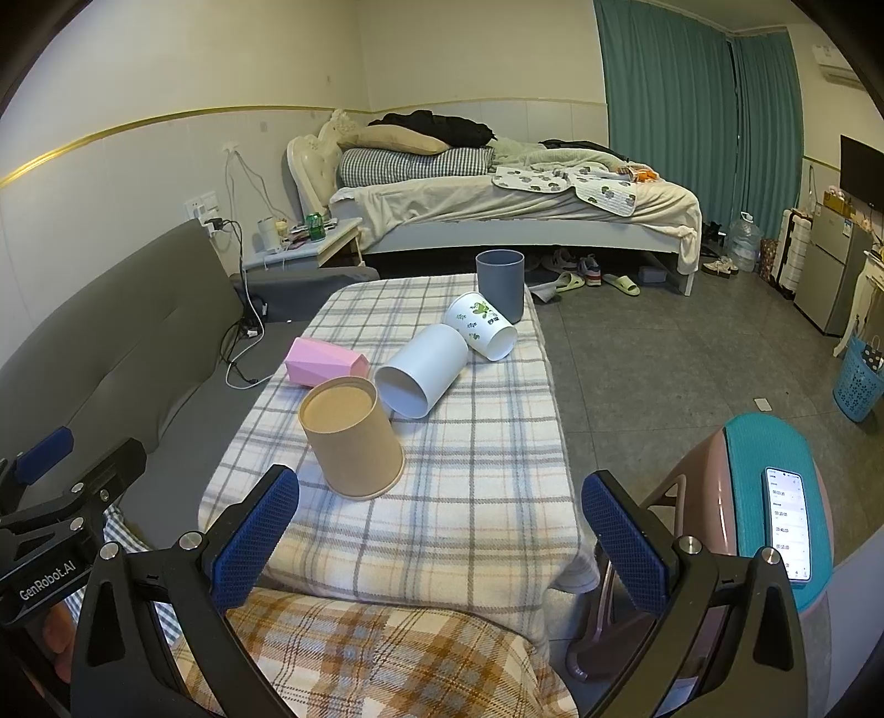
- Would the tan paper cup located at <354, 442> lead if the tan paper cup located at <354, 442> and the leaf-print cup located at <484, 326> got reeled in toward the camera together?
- yes
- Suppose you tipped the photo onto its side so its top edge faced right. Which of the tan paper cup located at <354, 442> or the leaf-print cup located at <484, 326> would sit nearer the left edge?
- the tan paper cup
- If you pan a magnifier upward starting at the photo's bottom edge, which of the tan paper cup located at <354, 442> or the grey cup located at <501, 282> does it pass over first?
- the tan paper cup
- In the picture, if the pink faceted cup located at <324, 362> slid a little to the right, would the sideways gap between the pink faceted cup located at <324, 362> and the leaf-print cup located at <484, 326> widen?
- no
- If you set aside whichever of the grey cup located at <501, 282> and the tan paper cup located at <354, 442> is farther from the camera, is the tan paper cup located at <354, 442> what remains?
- yes
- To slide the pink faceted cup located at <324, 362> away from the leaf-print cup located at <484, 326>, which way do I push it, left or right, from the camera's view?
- left
